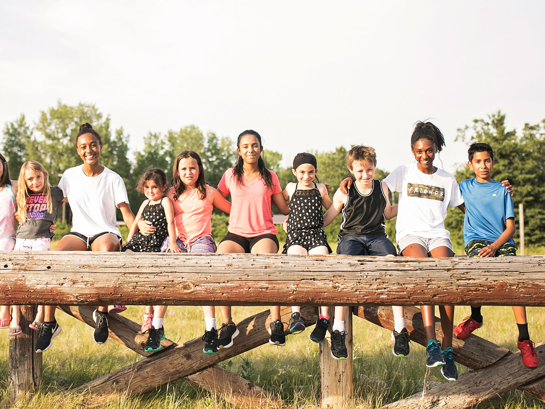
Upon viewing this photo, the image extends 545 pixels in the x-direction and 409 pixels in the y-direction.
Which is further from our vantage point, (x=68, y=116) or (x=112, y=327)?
(x=68, y=116)

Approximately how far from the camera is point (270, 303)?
3169mm

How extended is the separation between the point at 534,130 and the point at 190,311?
108 feet

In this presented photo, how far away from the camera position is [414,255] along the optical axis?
418cm

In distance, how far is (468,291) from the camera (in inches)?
126

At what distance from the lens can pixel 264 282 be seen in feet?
10.1

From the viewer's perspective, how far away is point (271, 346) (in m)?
6.70

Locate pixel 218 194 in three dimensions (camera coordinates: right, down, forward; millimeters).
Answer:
(-513, -97, 4547)

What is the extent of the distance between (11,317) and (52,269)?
174cm

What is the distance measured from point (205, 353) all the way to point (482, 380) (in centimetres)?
232

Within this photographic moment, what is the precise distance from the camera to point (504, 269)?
3.22 meters

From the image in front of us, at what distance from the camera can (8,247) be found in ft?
14.3

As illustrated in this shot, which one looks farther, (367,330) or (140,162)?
(140,162)

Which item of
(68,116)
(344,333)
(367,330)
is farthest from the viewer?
(68,116)

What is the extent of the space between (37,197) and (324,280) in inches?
118

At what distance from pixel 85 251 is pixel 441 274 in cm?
231

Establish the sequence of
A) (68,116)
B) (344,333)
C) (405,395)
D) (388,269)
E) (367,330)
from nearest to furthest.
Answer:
(388,269), (344,333), (405,395), (367,330), (68,116)

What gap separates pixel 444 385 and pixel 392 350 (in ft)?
7.67

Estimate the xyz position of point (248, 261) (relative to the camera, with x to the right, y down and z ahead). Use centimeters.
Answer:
(-15, 37, 310)

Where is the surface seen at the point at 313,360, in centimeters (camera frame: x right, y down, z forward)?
(49, 187, 577)

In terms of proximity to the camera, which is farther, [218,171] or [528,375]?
[218,171]

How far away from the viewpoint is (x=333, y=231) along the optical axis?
26156 millimetres

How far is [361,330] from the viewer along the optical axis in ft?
24.7
